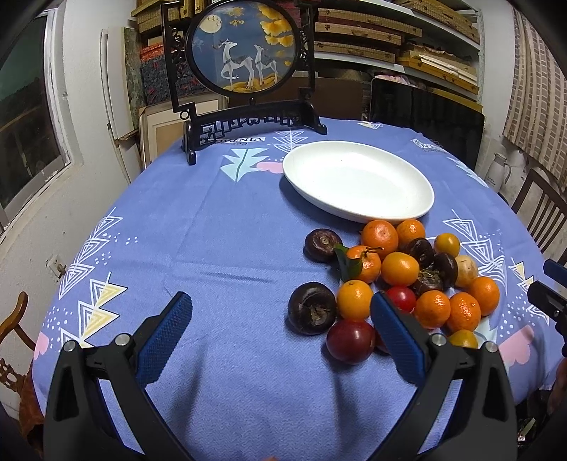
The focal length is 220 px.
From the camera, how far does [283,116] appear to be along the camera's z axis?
0.57 m

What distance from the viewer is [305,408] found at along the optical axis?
123mm

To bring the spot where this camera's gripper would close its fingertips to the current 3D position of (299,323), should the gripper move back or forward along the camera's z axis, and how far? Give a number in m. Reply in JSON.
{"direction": "forward", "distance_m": 0.033}

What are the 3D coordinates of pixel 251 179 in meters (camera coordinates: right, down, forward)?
(-0.051, -0.095, 0.373)

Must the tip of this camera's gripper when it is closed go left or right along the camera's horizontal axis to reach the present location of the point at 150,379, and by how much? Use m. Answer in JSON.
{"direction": "left", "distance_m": 0.049}

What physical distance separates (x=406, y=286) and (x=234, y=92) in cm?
54.6

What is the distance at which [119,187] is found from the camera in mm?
1142

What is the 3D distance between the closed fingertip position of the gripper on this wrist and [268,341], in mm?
70

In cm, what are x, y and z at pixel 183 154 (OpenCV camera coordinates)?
(-24.7, -20.0, 49.0)

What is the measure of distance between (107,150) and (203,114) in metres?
1.05

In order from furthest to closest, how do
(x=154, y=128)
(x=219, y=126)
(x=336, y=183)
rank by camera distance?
(x=154, y=128) → (x=219, y=126) → (x=336, y=183)

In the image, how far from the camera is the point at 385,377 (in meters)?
0.14

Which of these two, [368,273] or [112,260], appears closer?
[368,273]

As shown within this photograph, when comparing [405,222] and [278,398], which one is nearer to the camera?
[278,398]

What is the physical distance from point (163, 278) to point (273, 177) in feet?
0.82

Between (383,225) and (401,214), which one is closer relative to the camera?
(383,225)

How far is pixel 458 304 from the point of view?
15.0cm

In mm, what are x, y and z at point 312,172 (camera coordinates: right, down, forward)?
(57, -109, 375)

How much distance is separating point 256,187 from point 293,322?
0.25 metres

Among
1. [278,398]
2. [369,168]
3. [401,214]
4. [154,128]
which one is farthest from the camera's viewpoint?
[154,128]

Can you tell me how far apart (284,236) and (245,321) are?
4.60 inches

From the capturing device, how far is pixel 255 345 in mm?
167

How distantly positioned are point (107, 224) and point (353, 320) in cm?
38.0

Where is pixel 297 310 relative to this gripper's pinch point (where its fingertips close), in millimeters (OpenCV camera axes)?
(13, 25, 34)

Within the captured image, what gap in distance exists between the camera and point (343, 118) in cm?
119.4

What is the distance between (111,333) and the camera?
0.512 ft

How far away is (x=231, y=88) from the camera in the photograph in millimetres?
450
